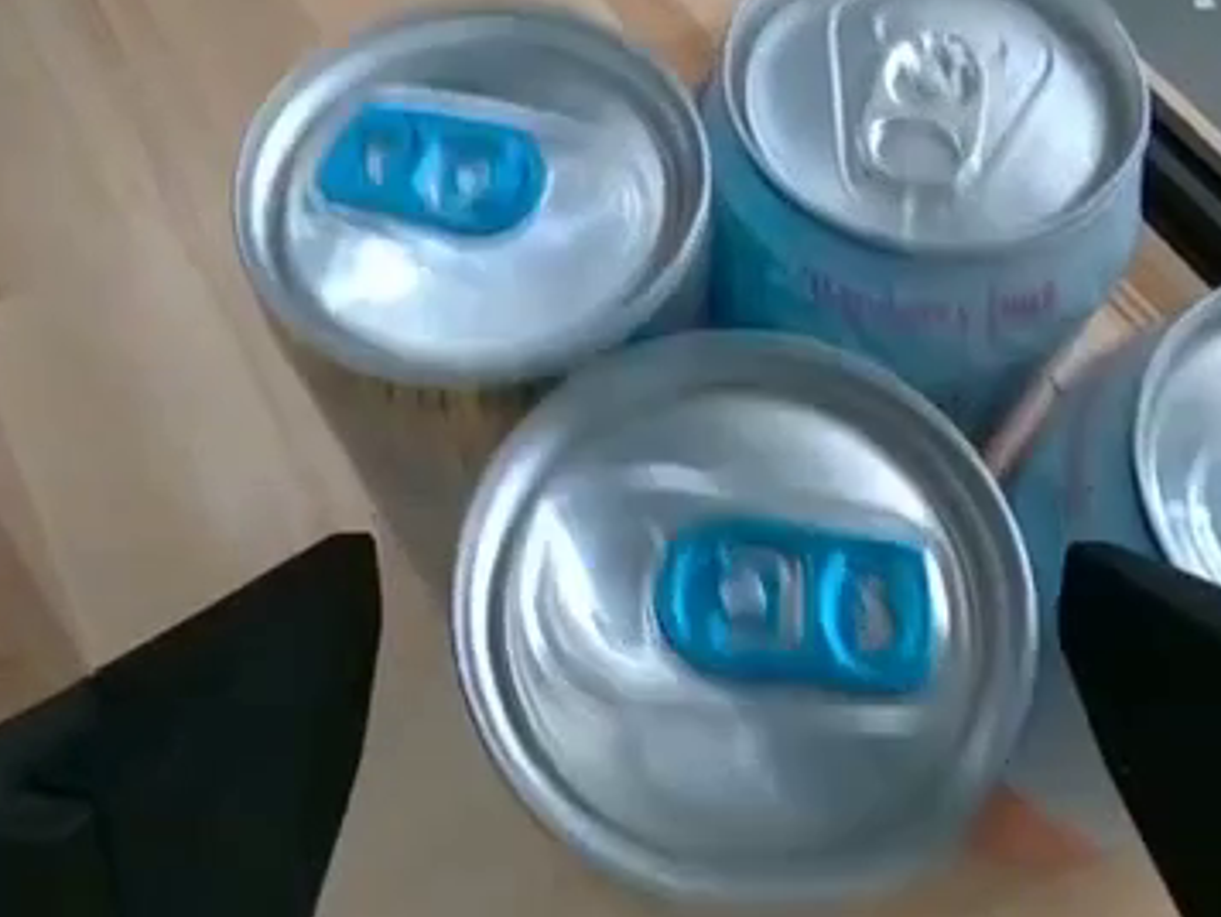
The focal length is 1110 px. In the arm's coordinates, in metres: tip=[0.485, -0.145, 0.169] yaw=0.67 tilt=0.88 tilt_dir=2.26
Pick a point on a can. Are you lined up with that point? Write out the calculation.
Can: pixel (747, 614)
Where the gripper would land if it went straight down: (752, 578)
Offset right in the image ≈ -0.001 m
Offset up in the image ≈ -0.006 m
Image right, in the arm's axes = (cos(yaw), sin(yaw)) = (cos(0.67), sin(0.67)) = (0.784, 0.621)
Image up, in the arm's axes = (-sin(yaw), cos(yaw)) = (-0.621, 0.784)
Move = offset right × image right + offset up × image up = -0.001 × (0.784, 0.621) + (-0.006) × (-0.621, 0.784) = (0.003, -0.005) m
New position = tip + move = (0.485, -0.145) + (0.003, -0.005) = (0.488, -0.150) m
Length of the move = √(0.003² + (-0.005)²) = 0.006 m
Lined up (within 0.02 m)? 0.006 < 0.02, so yes
